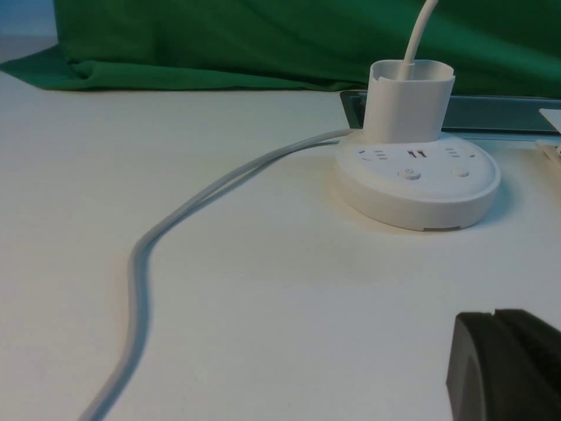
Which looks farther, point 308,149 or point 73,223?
point 308,149

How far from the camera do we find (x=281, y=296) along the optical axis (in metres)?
0.329

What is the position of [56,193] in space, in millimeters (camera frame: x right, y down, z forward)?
(-173, -13, 414)

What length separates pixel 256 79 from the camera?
60.4 centimetres

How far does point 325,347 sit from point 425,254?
4.62 inches

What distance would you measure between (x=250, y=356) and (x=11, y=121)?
367 mm

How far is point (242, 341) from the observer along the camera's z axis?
298mm

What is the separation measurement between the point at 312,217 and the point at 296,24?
0.273 metres

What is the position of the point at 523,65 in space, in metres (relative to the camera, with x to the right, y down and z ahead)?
(0.270, -0.160, 0.583)

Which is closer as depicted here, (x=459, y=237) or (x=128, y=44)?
(x=459, y=237)

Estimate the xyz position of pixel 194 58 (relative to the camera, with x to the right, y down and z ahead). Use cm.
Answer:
(-9.6, -17.1, 59.8)

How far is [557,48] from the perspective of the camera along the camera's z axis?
58.5 centimetres

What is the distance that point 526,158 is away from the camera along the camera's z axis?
19.58 inches

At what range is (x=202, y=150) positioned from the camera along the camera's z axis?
0.483 metres

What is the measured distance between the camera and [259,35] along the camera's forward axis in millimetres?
589

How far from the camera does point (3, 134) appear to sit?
19.29 inches

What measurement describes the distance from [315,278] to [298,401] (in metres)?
0.095

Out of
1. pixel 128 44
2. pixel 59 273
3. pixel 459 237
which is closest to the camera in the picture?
pixel 59 273

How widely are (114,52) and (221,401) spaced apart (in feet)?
1.459

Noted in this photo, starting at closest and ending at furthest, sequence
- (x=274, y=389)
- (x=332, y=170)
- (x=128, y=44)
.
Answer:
1. (x=274, y=389)
2. (x=332, y=170)
3. (x=128, y=44)

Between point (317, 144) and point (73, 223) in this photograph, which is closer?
point (73, 223)

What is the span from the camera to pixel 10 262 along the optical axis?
1.136ft

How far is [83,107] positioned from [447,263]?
392 mm
